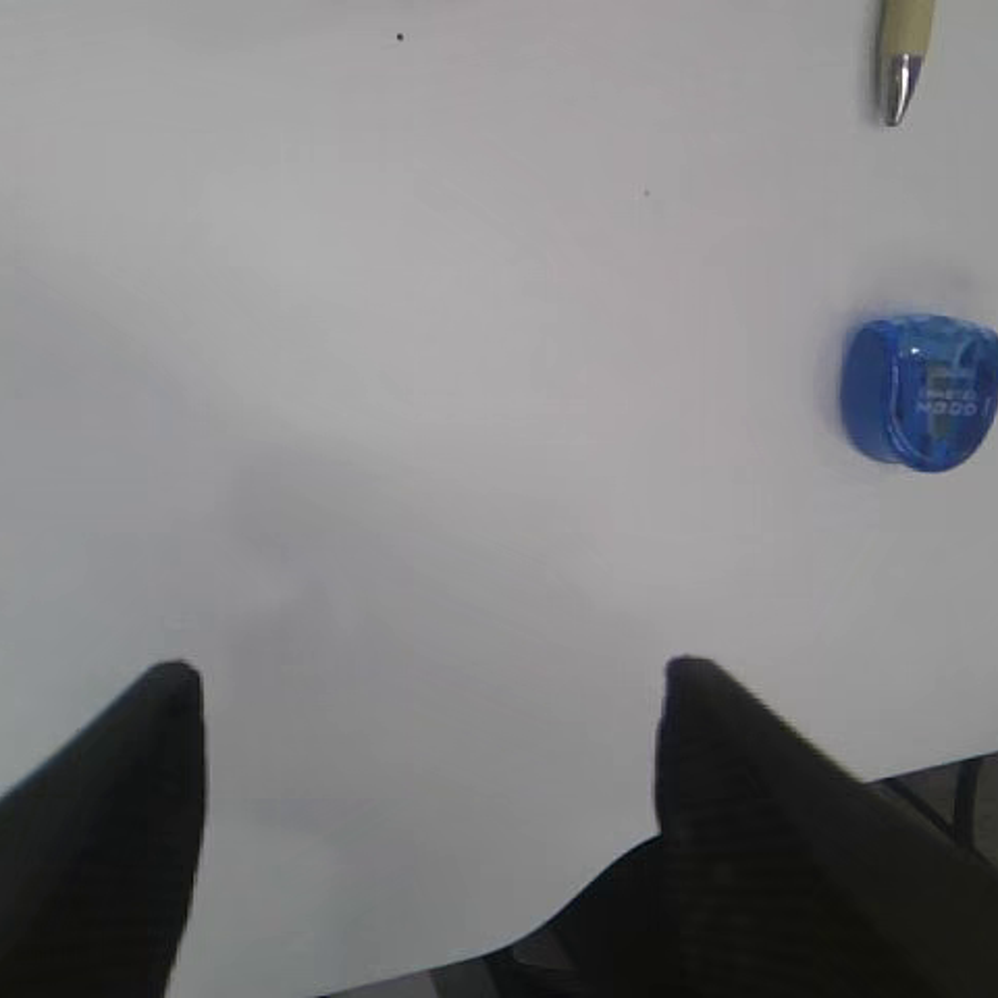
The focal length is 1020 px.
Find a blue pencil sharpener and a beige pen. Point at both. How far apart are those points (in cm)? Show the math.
Blue pencil sharpener: at (924, 375), depth ≈ 25.9 cm
Beige pen: at (905, 40), depth ≈ 25.4 cm
Gap across the image ≈ 8.2 cm
Depth gap = 25.9 - 25.4 = 0.5 cm
Straight-line distance = √(gap across the image² + depth gap²) = √(8.2² + 0.5²) = 8.2 cm
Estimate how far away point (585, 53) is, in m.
0.245
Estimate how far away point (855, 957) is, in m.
0.072
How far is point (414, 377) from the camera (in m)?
0.250
